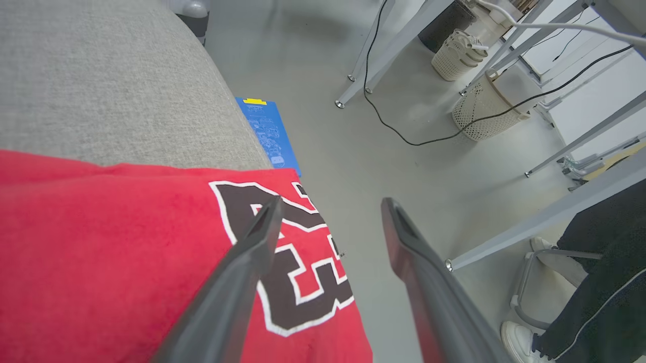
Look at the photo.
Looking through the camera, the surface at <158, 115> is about 18.4 centimeters away.
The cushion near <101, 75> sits 17.2 centimeters from the camera.
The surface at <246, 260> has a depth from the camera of 7.5 centimeters.
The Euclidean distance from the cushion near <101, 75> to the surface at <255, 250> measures 19.3 centimeters.
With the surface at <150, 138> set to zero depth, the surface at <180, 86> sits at 3.9 centimeters.
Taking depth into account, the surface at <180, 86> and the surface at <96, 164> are 10.1 centimeters apart.
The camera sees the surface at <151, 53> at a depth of 21.3 centimeters.
